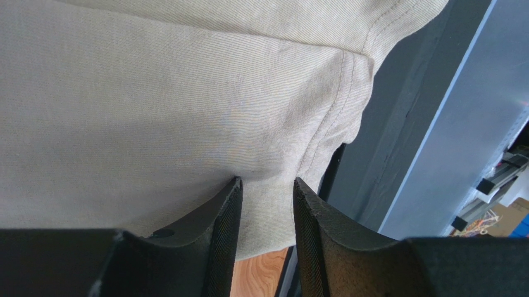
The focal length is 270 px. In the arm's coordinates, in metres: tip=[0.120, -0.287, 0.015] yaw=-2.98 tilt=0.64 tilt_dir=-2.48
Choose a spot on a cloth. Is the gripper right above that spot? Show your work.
Cloth: at (171, 95)
Going straight down, the gripper lands at: (260, 178)
Offset right in the image ≈ -0.038 m
Offset up in the image ≈ 0.057 m
Image right, in the arm's axes = (cos(yaw), sin(yaw)) = (cos(-2.98), sin(-2.98)) = (-0.987, -0.161)
Image up, in the arm's axes = (-sin(yaw), cos(yaw)) = (0.161, -0.987)
Move = offset right × image right + offset up × image up = -0.038 × (-0.987, -0.161) + 0.057 × (0.161, -0.987) = (0.047, -0.050) m
New position = tip + move = (0.120, -0.287) + (0.047, -0.050) = (0.167, -0.337) m
Distance to move = √(0.047² + (-0.050)²) = 0.069 m
Lined up (within 0.02 m)? 0.069 ≥ 0.02, so no
